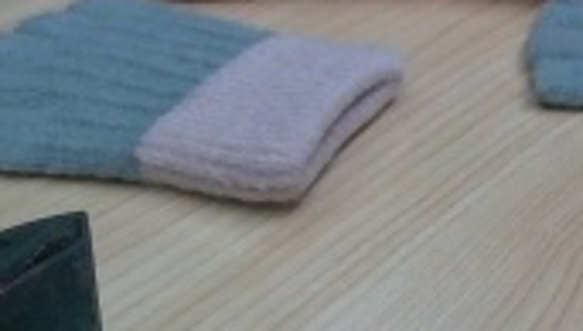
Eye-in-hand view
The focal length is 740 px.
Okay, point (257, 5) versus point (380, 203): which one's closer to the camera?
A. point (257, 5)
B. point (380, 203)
B. point (380, 203)
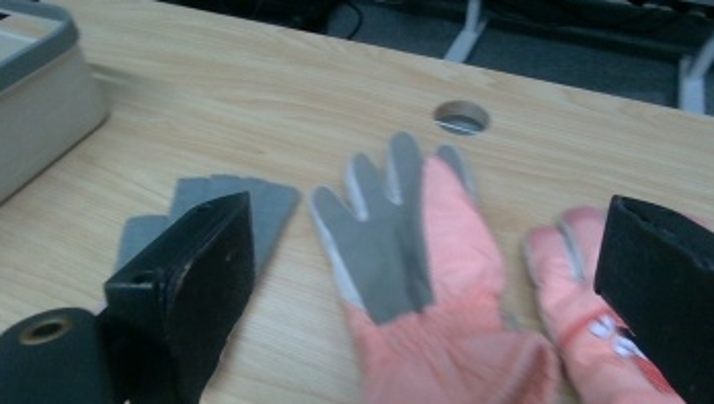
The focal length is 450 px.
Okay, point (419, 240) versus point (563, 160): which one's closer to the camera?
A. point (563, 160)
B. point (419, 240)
B. point (419, 240)
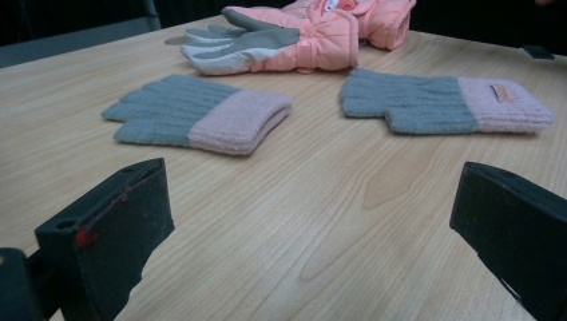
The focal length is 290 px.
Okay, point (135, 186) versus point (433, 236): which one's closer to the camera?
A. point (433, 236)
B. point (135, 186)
B. point (135, 186)
